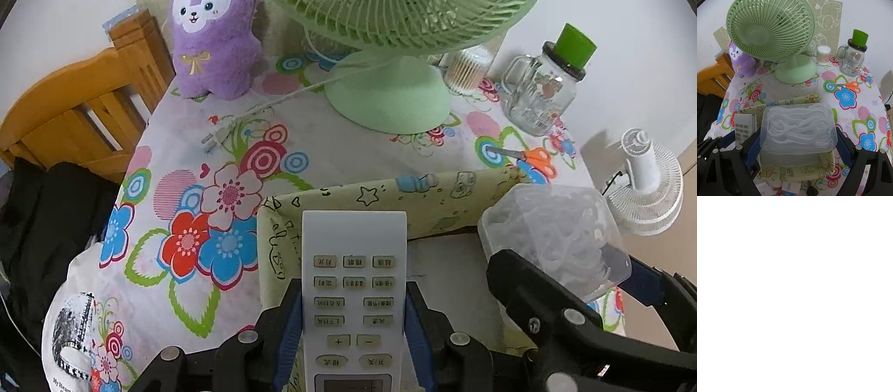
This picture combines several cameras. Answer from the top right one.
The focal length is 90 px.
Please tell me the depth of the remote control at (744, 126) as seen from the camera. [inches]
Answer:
I'd say 5.4 inches.
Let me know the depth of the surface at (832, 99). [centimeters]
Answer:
That's 28.5 centimeters.
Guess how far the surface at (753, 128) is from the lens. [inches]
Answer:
About 5.5 inches from the camera.
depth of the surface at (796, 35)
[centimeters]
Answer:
I'd say 15.0 centimeters.
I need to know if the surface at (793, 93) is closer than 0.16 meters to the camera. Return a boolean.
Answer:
False
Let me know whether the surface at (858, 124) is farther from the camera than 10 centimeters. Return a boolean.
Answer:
True
